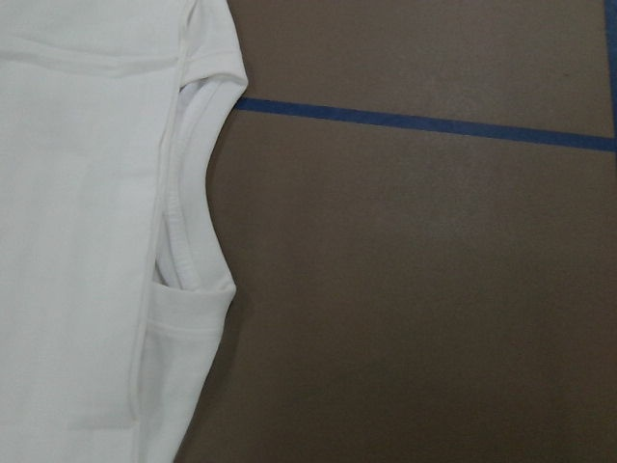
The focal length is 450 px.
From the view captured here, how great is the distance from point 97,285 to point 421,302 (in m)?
0.18

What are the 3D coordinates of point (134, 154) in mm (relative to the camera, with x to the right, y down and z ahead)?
(-111, -48, 283)

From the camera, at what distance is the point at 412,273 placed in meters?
0.26

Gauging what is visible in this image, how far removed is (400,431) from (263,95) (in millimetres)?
224

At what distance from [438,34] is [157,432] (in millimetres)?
311

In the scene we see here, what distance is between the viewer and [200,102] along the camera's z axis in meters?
0.30

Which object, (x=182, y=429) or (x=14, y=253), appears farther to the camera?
(x=14, y=253)

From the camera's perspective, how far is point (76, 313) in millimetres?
248

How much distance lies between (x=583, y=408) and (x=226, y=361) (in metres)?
0.19

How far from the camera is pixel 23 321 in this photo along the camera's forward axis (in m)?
0.25

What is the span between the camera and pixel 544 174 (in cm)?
27.5

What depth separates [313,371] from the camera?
0.24m

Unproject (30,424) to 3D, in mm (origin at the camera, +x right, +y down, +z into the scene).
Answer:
(-144, 101, 229)

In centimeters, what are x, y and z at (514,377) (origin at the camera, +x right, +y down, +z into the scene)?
(10.7, 7.7, 23.3)

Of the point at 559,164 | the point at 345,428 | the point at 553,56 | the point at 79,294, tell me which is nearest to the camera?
the point at 345,428

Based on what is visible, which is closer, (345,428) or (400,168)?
(345,428)

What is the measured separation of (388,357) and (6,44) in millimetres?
349

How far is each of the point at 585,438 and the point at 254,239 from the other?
20.2 cm

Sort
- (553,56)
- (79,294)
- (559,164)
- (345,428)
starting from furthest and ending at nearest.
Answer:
(553,56) → (559,164) → (79,294) → (345,428)

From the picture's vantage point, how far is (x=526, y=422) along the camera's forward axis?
22.5cm

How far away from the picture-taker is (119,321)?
0.24 meters

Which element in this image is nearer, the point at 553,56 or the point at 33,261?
the point at 33,261

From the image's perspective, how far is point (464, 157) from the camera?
0.924 feet
